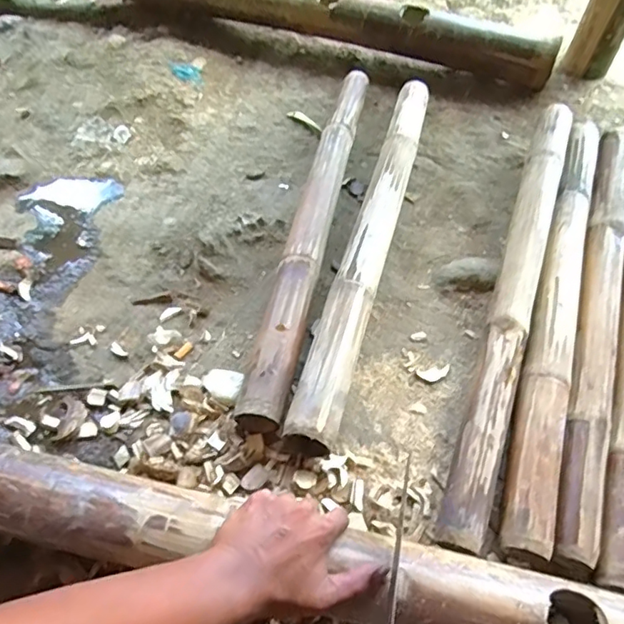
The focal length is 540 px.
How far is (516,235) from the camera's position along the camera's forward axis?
682 mm

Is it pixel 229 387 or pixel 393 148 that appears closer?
pixel 229 387

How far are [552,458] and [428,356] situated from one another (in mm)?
180

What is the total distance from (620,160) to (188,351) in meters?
0.674

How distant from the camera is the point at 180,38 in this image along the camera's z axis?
1045 millimetres

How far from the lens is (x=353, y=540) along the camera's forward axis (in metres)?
0.471

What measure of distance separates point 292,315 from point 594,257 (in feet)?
1.315

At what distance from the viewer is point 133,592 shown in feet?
1.081

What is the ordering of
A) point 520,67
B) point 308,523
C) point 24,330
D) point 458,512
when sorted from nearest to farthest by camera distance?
1. point 308,523
2. point 458,512
3. point 24,330
4. point 520,67

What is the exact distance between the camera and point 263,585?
411 mm

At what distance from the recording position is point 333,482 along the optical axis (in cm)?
55.4

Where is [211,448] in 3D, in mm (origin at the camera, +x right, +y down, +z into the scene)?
(-107, 147, 575)

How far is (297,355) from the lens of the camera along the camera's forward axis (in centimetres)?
60.9

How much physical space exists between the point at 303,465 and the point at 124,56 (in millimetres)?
821

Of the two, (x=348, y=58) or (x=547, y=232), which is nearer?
(x=547, y=232)

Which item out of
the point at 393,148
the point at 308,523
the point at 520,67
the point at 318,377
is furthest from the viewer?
the point at 520,67

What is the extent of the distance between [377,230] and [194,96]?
463 mm

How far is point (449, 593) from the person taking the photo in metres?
0.444

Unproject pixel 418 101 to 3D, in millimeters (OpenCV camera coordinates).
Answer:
(174, -346, 879)

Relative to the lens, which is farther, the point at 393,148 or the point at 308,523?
the point at 393,148

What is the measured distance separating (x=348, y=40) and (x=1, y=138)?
0.619 metres

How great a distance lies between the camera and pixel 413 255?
74.7cm

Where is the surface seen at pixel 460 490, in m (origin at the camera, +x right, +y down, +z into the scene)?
(0.144, 0.173, 0.520)
